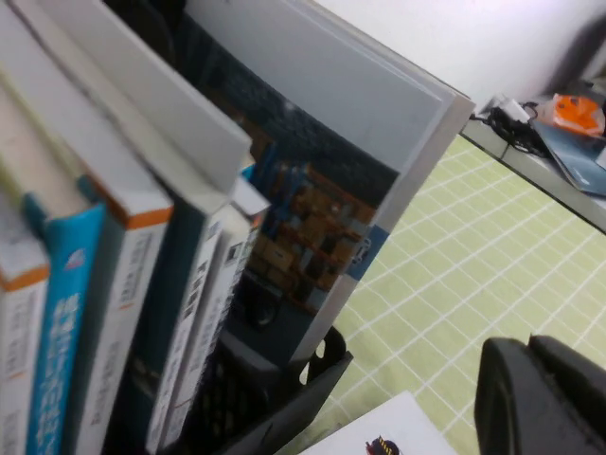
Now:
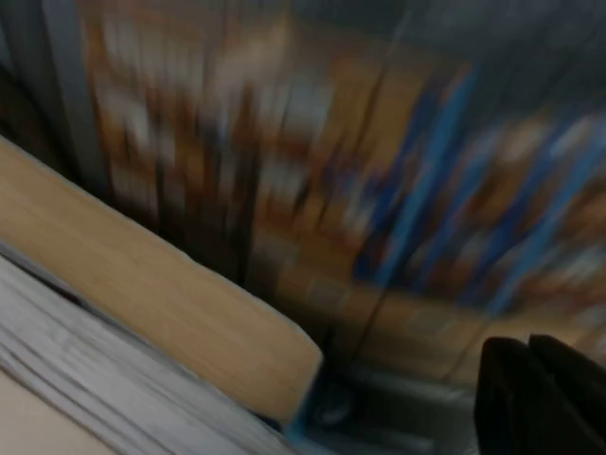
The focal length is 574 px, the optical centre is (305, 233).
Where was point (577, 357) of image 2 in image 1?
on the gripper
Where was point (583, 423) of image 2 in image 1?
on the gripper
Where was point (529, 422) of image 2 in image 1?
on the gripper
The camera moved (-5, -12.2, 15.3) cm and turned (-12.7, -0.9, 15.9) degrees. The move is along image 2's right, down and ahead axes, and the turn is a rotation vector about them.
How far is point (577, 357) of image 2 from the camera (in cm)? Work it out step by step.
Match in image 1: it moves with the camera, so can't triangulate
Estimated depth ≈ 10.3 cm
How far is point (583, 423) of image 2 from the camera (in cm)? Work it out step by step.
Match in image 1: it moves with the camera, so can't triangulate
Estimated depth ≈ 8.3 cm
